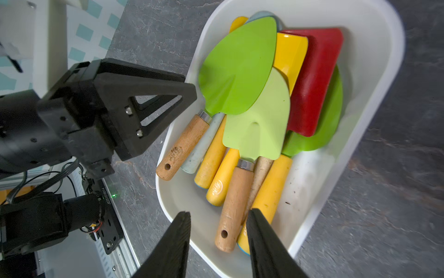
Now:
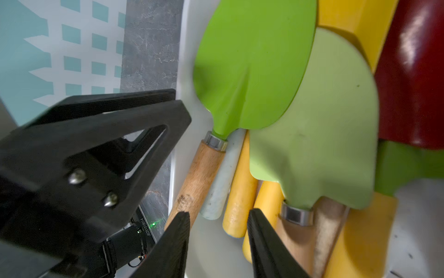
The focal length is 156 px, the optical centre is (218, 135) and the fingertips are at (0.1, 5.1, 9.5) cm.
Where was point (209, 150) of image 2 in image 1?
[201, 120]
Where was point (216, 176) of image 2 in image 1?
[199, 141]
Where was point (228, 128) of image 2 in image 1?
[215, 110]
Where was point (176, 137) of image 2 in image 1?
[186, 105]
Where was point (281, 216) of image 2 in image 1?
[237, 166]
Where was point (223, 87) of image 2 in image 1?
[217, 84]
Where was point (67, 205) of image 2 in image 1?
[119, 126]
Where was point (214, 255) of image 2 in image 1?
[184, 199]
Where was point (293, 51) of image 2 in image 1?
[259, 78]
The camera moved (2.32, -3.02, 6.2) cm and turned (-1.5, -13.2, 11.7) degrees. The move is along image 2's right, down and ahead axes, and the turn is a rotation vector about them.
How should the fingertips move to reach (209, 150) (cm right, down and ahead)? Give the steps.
In image 1: (201, 120)
Lens distortion: small, but non-square pixels can throw off triangulation
Depth: about 12.0 cm
Right of the camera: about -0.7 cm
Down from the camera: about 1.0 cm
From the fingertips = (right, down, depth) - fingertips = (-0.7, 1.0, 12.0) - (0.1, 5.1, 9.5) = (-0.8, -4.1, 2.5) cm
Between the fingers? no
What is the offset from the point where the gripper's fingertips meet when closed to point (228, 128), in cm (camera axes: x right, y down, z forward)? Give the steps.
In image 1: (215, 110)
Lens distortion: small, but non-square pixels can throw off triangulation
Depth: about 12.2 cm
Right of the camera = (x - centre x) * depth / focal length = (228 - 218) * 12.2 / 156 = 0.8 cm
Down from the camera = (y - centre y) * depth / focal length = (128 - 135) * 12.2 / 156 = -0.5 cm
From the fingertips = (right, down, depth) - fingertips = (0.8, -0.5, 12.2) - (0.1, 5.1, 9.5) = (0.7, -5.6, 2.7) cm
Between the fingers? no
